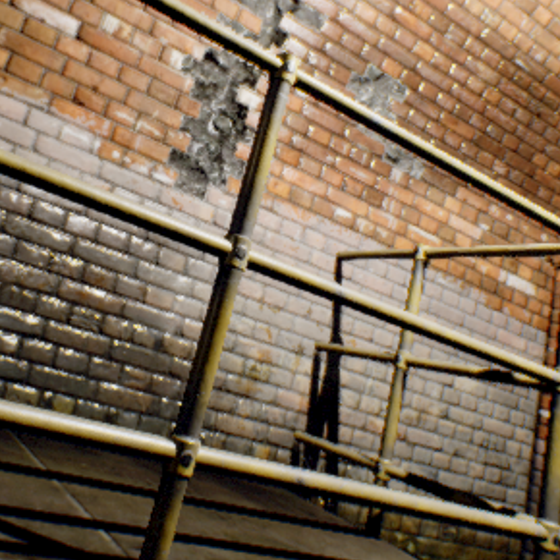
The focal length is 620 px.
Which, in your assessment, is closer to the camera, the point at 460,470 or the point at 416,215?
the point at 416,215

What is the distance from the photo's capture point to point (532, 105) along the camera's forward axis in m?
4.14

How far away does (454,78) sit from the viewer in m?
3.79

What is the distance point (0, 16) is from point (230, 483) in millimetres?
2285

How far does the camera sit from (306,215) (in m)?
3.36

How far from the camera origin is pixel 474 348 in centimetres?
196

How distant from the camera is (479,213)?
4.13m

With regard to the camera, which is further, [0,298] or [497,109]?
[497,109]

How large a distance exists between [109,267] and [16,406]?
1.59 metres

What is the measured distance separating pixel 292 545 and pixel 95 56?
2.09 m

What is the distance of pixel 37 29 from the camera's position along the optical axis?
8.09ft

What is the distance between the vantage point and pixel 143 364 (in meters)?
2.85

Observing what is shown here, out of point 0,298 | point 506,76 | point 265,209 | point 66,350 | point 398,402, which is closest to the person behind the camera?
point 0,298

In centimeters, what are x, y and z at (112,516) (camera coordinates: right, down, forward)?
(-47, 63, 177)

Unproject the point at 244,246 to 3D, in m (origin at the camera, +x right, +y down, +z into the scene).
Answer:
(-0.09, -0.09, 1.47)

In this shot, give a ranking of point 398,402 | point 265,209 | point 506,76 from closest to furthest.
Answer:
1. point 398,402
2. point 265,209
3. point 506,76

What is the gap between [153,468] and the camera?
270 centimetres

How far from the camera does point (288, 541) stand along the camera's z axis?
2167mm

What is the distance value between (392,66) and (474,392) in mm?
2064

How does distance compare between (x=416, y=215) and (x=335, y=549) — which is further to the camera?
(x=416, y=215)

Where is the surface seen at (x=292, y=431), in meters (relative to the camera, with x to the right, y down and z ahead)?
(0.04, 0.74, 3.35)

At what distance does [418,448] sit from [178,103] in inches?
94.5

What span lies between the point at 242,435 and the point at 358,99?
191 centimetres
